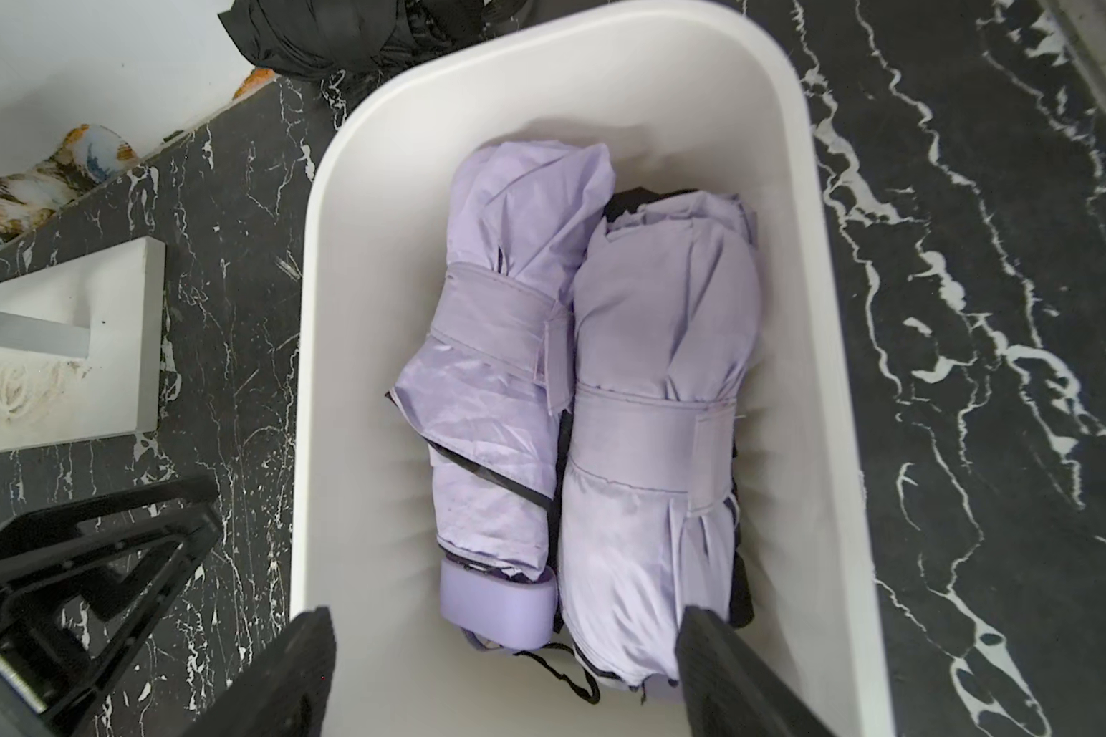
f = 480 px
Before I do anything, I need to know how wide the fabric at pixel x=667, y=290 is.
~5.2 cm.

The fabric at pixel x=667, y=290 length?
~14.9 cm.

